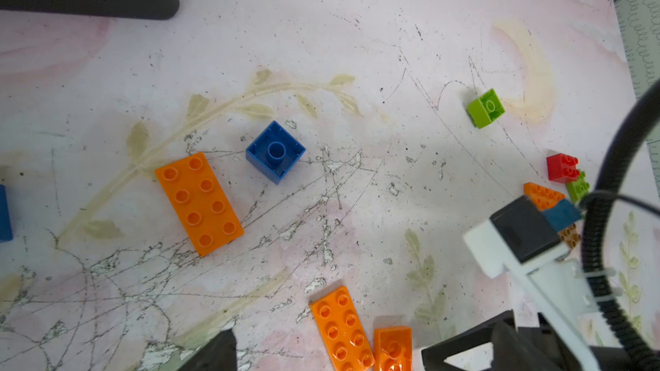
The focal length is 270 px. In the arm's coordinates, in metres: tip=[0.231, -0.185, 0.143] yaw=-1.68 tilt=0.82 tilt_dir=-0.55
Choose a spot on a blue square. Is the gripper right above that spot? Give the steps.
Blue square: pixel (275, 153)
Where the gripper would land: (296, 303)
Error right in the image ≈ -0.027 m
Error up in the image ≈ 0.107 m
Image right, in the arm's axes = (cos(yaw), sin(yaw)) = (cos(-1.68), sin(-1.68)) = (-0.109, -0.994)
Image up, in the arm's axes = (-sin(yaw), cos(yaw)) = (0.994, -0.109)
Move = error right × image right + error up × image up = -0.027 × (-0.109, -0.994) + 0.107 × (0.994, -0.109) = (0.109, 0.015) m
Goal = tip + move = (0.231, -0.185) + (0.109, 0.015) = (0.340, -0.170) m
Length of the move = √(0.109² + 0.015²) = 0.110 m
Lined up (within 0.02 m)? 0.110 ≥ 0.02, so no
